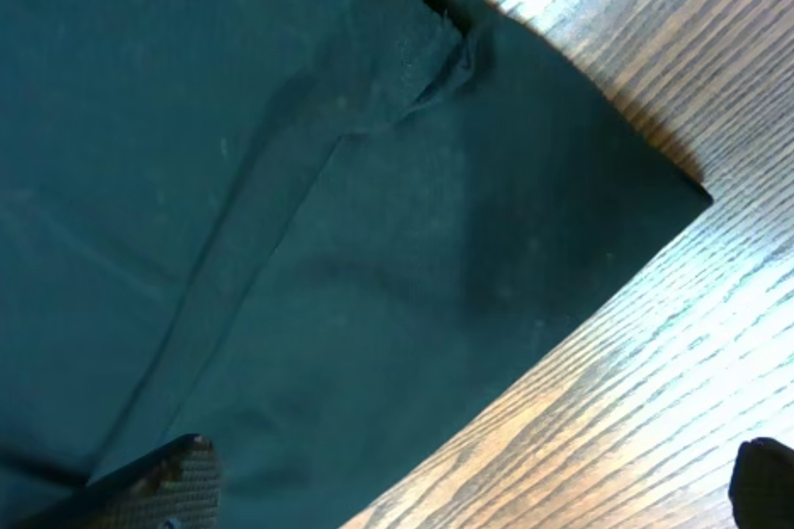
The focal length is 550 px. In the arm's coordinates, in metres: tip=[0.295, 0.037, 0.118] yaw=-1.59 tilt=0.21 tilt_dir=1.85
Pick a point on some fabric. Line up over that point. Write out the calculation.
Fabric: at (303, 196)
Spot straight below the gripper: (545, 199)
Offset right in the image ~ -0.100 m
Offset up in the image ~ -0.008 m
Image right, in the arm's axes = (cos(yaw), sin(yaw)) = (cos(-1.59), sin(-1.59)) = (-0.019, -1.000)
Image up, in the arm's axes = (-sin(yaw), cos(yaw)) = (1.000, -0.019)
Move = offset right * image right + offset up * image up = -0.100 * (-0.019, -1.000) + (-0.008) * (1.000, -0.019) = (-0.006, 0.100) m
New position = tip + move = (0.295, 0.037) + (-0.006, 0.100) = (0.289, 0.137) m
Distance to move = sqrt((-0.006)**2 + 0.100**2) = 0.100 m
Lined up before the move (within 0.02 m)? 0.100 >= 0.02, so no
